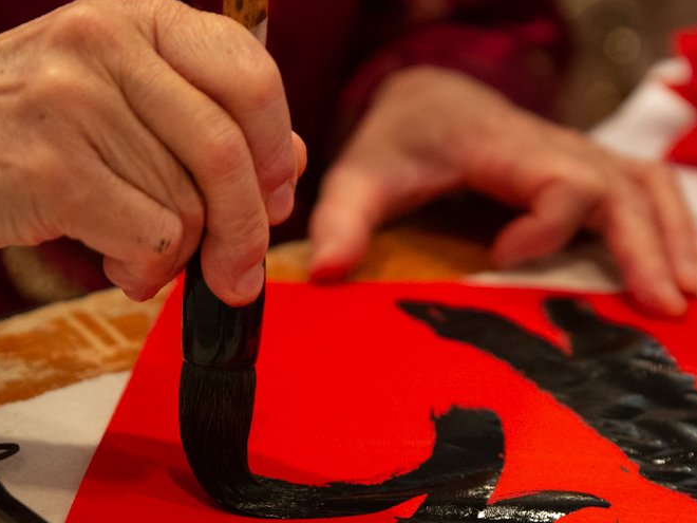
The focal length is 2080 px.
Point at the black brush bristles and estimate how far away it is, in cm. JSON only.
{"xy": [218, 389], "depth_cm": 63.3}
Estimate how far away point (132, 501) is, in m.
0.639
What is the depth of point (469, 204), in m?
0.863
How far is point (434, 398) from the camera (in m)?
0.703
